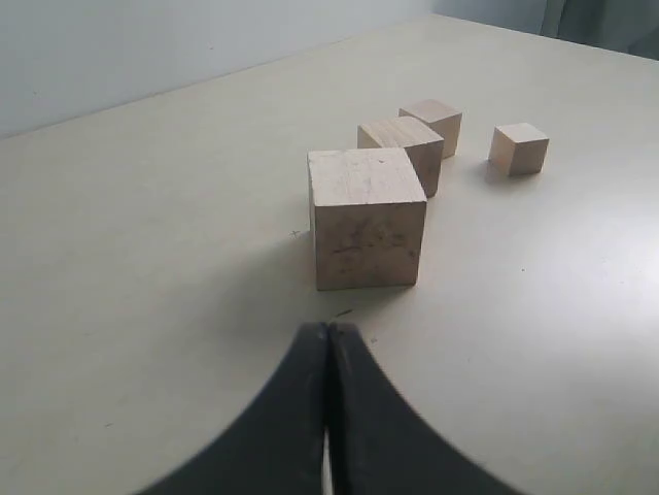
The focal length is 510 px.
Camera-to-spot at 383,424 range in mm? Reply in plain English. Close to 76 mm.
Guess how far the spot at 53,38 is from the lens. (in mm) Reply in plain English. Somewhere near 599 mm.
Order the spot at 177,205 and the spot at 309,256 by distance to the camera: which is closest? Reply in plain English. The spot at 309,256 is the nearer one.
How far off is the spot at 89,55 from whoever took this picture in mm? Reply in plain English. Approximately 631 mm.
